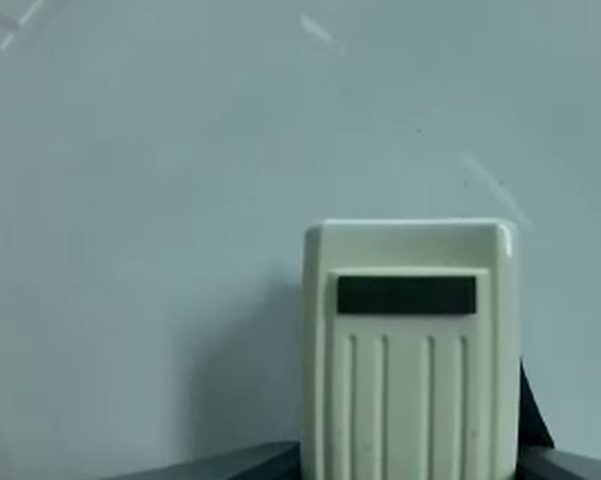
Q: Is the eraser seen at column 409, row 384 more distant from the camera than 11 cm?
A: Nope
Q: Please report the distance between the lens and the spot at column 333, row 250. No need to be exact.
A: 8 cm
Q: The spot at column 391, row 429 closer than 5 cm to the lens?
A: Nope
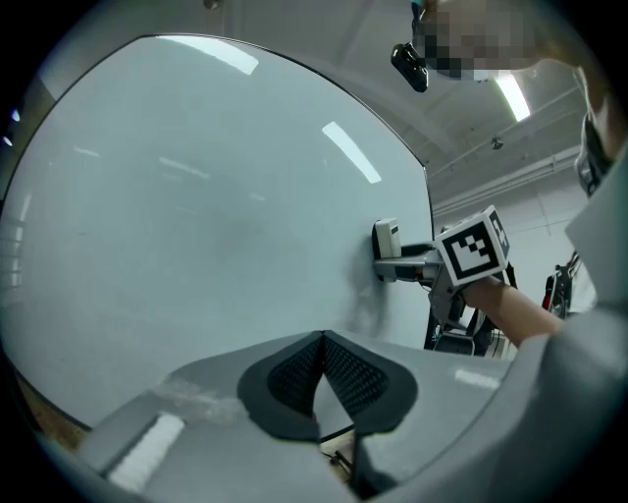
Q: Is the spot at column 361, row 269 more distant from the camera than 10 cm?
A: Yep
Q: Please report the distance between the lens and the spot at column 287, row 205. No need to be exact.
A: 20 cm
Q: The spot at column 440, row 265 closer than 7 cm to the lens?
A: Nope
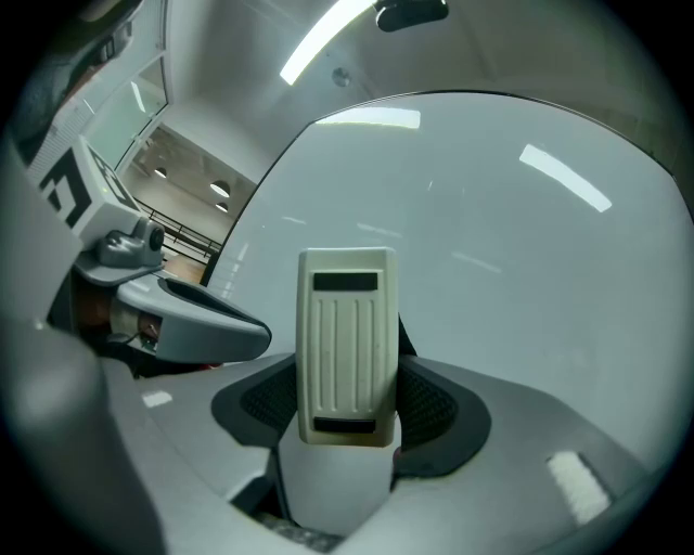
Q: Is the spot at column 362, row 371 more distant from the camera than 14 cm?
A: Nope
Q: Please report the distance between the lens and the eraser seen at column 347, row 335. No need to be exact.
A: 7 cm
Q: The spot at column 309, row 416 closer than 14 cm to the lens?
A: Yep
